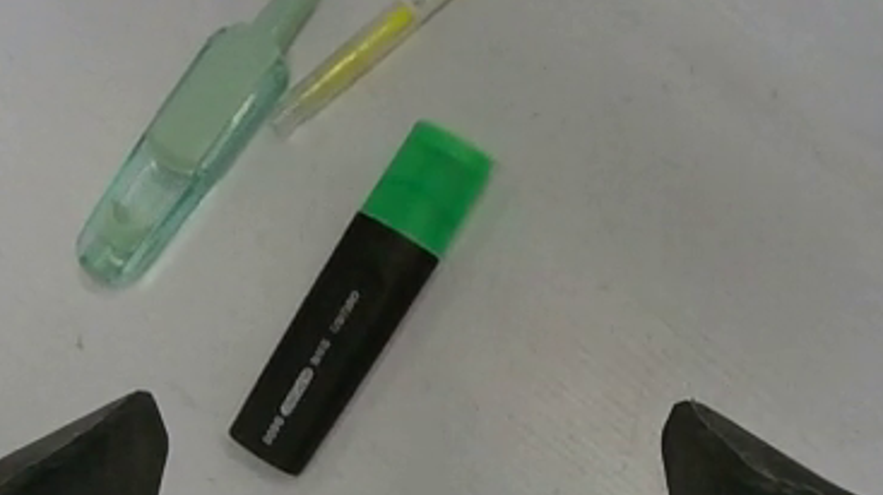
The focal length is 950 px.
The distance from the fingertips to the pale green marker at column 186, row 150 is 15.9 centimetres.
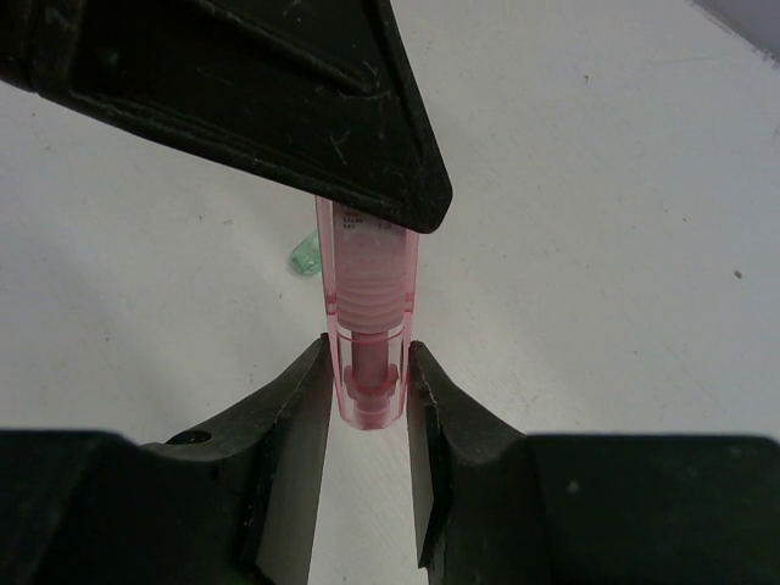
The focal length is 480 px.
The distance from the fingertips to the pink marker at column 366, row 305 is 2.6 centimetres.
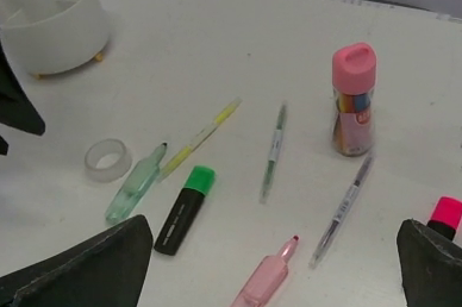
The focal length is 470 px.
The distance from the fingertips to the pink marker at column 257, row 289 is 28.6 centimetres.
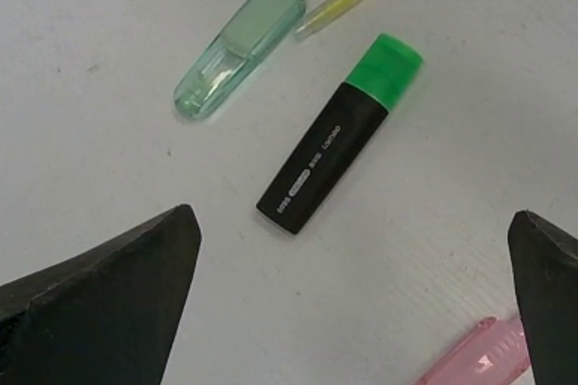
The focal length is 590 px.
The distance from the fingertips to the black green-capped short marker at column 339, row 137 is 12.7 centimetres.
